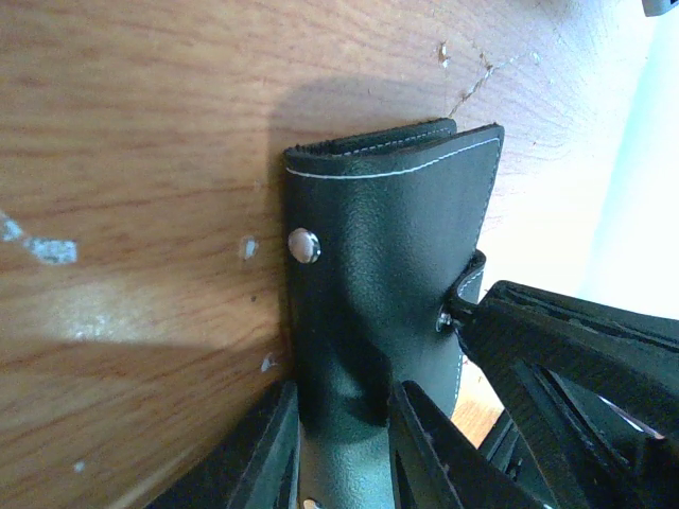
1. Identify the one closer to the camera: point (x=376, y=87) or point (x=152, y=309). Tell me briefly.
It's point (x=152, y=309).
2. Compared with point (x=640, y=356), is point (x=586, y=197) closer to the camera? True or false?
False
3. i need the depth for point (x=64, y=492)
Tell me briefly.
2.4 inches, roughly.
